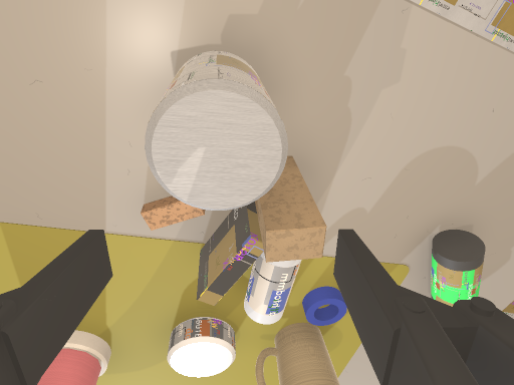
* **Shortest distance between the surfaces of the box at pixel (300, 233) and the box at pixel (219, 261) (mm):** 12mm
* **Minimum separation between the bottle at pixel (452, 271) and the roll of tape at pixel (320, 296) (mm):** 108mm
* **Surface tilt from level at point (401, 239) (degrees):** 0°
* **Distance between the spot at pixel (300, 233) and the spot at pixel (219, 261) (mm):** 107mm
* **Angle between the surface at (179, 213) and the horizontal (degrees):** 0°
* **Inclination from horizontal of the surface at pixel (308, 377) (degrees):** 88°
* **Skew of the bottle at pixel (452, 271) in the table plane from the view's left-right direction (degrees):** 73°
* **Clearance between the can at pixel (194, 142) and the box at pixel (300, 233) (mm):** 23mm
